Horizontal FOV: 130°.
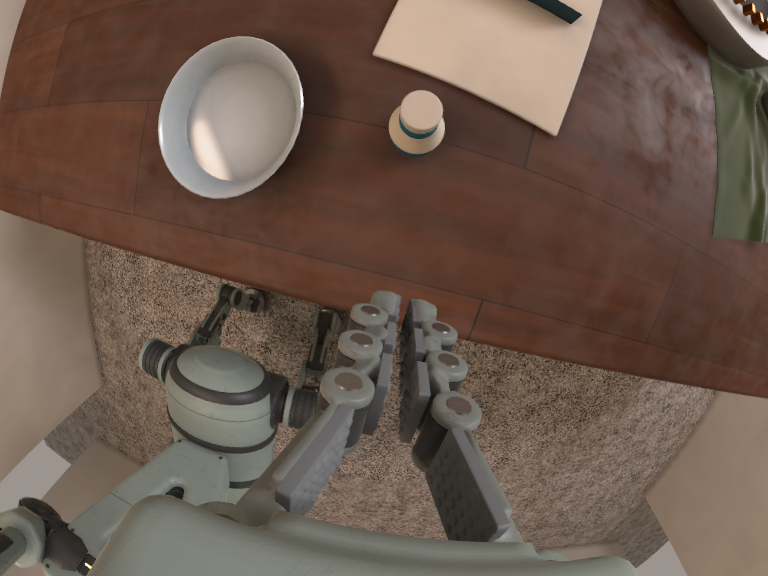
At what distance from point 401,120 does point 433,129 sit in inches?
0.78

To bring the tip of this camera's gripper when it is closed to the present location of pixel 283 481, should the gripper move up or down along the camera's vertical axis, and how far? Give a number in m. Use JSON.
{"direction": "down", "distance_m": 0.017}

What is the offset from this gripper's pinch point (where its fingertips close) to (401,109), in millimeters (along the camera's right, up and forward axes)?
(3, 118, 21)

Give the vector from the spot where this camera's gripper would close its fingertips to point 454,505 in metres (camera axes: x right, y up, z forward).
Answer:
(0.011, -0.034, -0.077)

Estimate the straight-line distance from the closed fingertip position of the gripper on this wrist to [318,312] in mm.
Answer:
811

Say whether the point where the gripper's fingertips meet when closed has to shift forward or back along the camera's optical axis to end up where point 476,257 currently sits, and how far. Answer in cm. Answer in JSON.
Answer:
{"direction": "forward", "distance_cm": 15.6}

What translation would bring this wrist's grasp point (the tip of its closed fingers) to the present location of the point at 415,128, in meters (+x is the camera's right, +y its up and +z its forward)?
(0.011, 0.108, 0.024)

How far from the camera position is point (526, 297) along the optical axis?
31.4cm

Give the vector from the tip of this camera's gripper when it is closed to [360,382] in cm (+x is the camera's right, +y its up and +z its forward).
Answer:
(-1.3, -0.6, -5.8)

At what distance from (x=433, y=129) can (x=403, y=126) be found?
0.023m

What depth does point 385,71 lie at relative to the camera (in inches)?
10.03

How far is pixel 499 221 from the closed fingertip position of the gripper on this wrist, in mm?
192

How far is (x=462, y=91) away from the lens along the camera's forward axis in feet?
0.842

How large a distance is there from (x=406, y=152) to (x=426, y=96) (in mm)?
78

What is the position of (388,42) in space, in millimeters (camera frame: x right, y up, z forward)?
(4, 213, 241)

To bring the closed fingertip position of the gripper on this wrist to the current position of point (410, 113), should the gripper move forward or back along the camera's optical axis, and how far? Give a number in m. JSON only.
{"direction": "forward", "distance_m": 0.021}

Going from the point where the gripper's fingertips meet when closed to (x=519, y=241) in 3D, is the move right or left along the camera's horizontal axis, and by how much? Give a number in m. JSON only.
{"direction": "right", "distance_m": 0.119}

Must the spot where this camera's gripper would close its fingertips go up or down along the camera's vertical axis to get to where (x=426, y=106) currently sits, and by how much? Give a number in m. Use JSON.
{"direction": "up", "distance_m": 0.120}

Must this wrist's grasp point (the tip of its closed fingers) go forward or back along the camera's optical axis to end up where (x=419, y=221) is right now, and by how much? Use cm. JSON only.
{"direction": "forward", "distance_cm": 14.9}

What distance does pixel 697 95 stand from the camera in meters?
0.223
